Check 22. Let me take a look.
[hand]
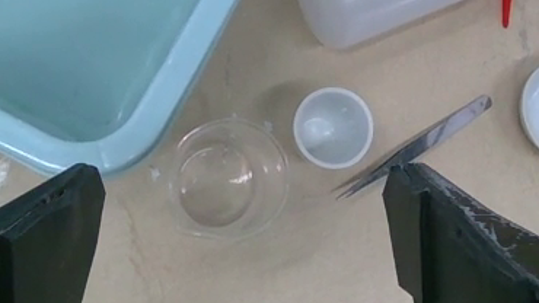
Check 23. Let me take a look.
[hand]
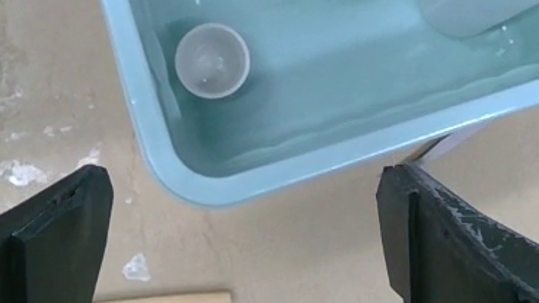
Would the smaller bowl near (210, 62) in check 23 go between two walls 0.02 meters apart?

Nope

